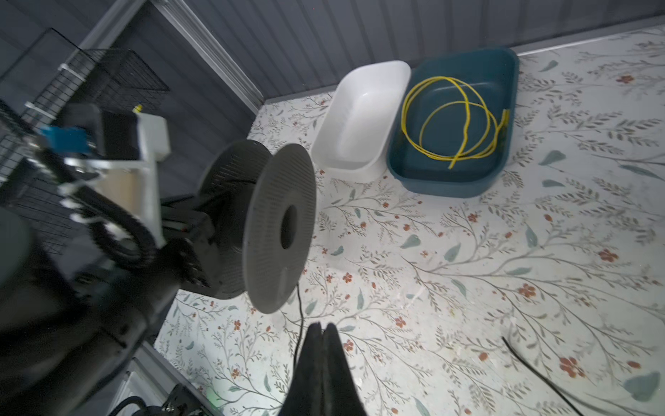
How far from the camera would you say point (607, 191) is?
31.4 cm

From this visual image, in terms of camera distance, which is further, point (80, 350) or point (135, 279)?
point (135, 279)

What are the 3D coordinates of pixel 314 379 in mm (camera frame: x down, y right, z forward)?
(44, -5, 67)

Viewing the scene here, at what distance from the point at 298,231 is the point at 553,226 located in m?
0.335

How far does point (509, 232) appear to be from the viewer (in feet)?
1.122

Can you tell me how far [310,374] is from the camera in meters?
0.068

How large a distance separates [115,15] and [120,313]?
0.645 meters

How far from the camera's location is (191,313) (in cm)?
55.7

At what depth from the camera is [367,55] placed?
572mm

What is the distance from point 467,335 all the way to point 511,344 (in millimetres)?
46

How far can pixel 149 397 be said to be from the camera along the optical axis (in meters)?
0.516

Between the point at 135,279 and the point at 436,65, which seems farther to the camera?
the point at 436,65

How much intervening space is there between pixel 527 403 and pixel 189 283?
0.371 metres

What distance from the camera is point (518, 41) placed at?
46.3 centimetres

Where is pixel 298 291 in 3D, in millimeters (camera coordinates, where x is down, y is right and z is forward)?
(147, -65, 453)

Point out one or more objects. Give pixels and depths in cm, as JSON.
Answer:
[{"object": "spool", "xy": [267, 214], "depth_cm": 24.2}]

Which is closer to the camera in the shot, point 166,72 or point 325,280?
point 325,280

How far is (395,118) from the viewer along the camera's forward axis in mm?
420
